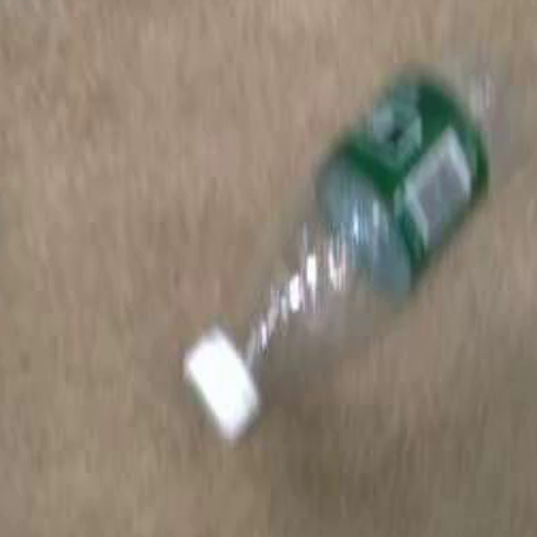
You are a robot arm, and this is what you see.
I'm wondering whether the cap at (215, 366) is less wide than 0.01 m.
no
